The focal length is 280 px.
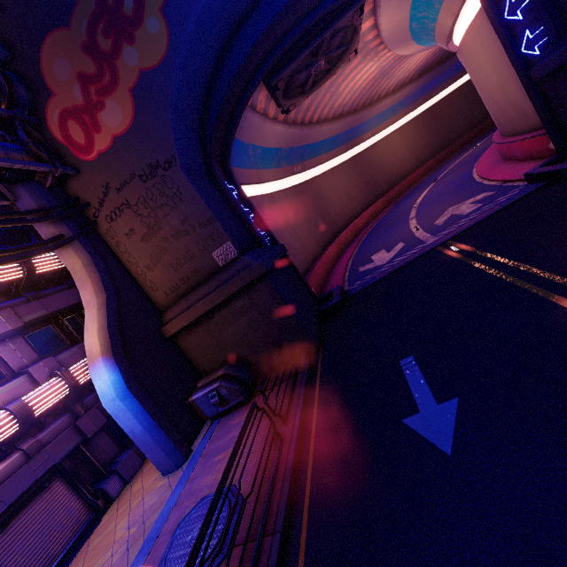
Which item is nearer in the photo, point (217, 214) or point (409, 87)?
point (217, 214)

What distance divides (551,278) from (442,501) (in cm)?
569

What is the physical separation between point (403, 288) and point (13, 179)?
47.1 feet

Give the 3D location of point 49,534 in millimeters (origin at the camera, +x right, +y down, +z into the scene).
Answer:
(-7090, 7600, 8578)

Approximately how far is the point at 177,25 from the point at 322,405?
12.6 m

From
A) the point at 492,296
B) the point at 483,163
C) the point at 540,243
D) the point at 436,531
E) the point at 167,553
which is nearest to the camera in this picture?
the point at 436,531

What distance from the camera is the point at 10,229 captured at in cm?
1269

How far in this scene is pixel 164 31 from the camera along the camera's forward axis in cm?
929

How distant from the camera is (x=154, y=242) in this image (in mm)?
11391

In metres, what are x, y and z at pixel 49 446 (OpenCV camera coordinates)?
(-7.62, 5.29, 9.22)

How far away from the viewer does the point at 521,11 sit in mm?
10523

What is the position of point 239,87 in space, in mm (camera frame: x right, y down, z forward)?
(-2015, -9015, 13023)

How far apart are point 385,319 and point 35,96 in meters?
15.2

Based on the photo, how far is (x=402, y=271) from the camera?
12.8 meters

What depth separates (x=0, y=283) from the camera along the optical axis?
10.4 metres

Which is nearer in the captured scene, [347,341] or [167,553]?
[167,553]

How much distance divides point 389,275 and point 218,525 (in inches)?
442

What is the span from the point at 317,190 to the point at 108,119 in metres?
21.6

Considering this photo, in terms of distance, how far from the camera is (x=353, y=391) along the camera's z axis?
7406 millimetres

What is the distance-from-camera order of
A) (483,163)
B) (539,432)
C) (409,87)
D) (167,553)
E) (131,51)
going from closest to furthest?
(539,432) → (167,553) → (131,51) → (483,163) → (409,87)

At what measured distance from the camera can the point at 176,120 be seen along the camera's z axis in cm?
1031

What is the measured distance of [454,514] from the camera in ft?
12.4

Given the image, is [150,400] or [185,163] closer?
[150,400]
